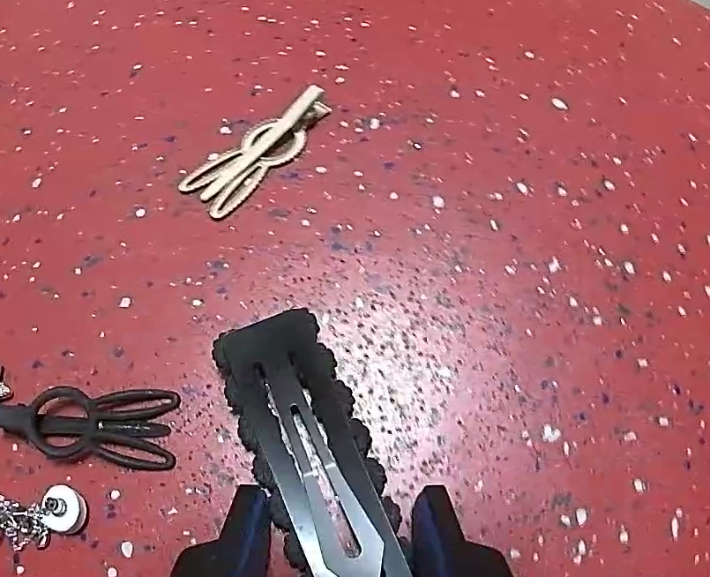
### farther from camera: the large black snap hair clip seen at (309, 445) or pixel (374, 222)?
pixel (374, 222)

### Please tell me whether pixel (424, 49) or pixel (3, 184) is farther from the camera.
pixel (424, 49)

### Estimate depth: pixel (450, 195).
161 mm

### Which is closer to where the photo was taken from, pixel (633, 237) or pixel (284, 78)?
pixel (633, 237)

### Q: distance between pixel (424, 49) and the large black snap hair clip seen at (309, 445)?
154 mm

